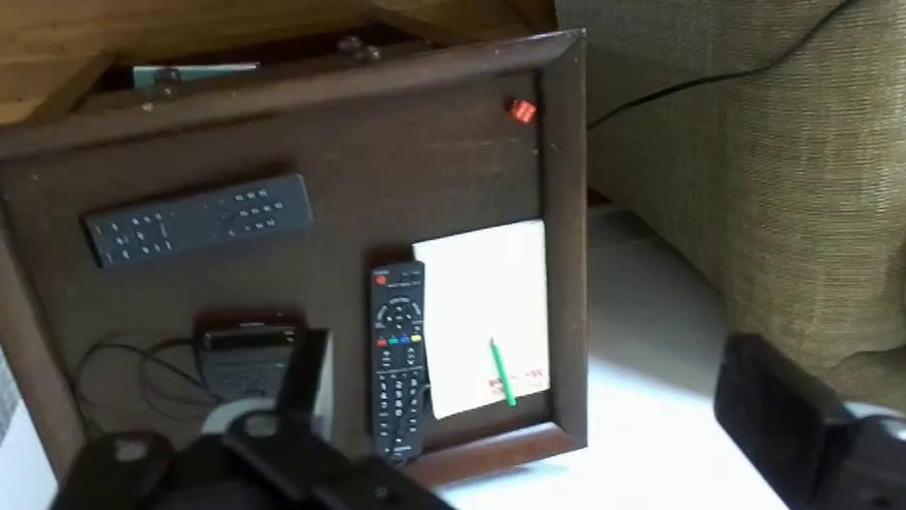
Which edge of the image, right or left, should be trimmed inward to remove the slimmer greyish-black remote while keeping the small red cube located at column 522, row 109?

Left.

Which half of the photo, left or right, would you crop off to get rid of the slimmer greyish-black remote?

Left.

